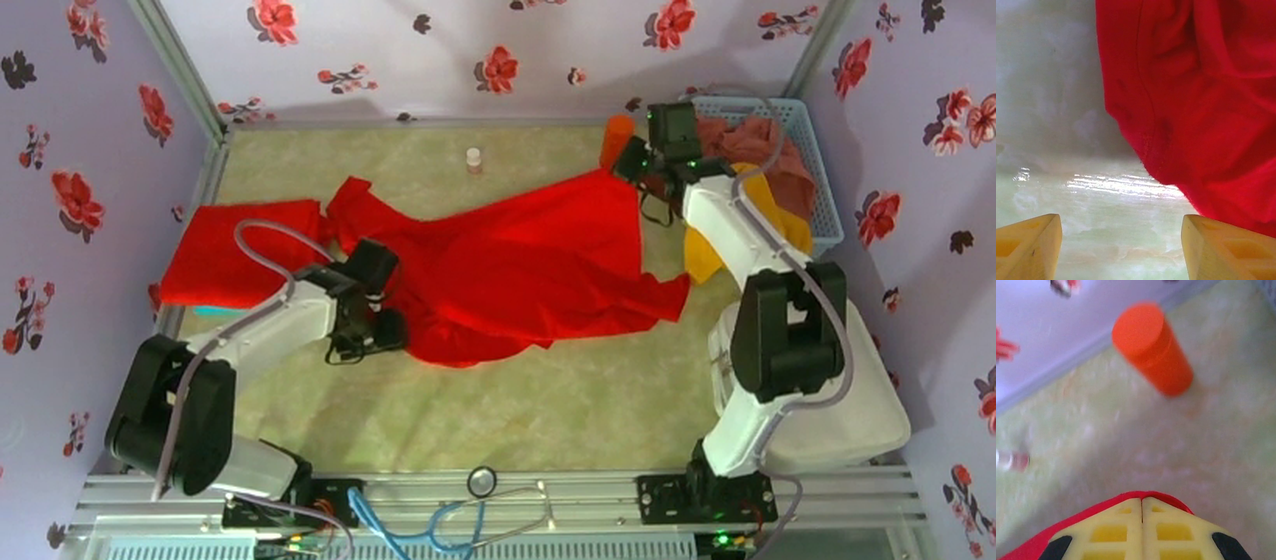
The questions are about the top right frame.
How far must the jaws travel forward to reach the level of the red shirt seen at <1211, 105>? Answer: 3.3 centimeters
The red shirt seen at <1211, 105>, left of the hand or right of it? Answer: right
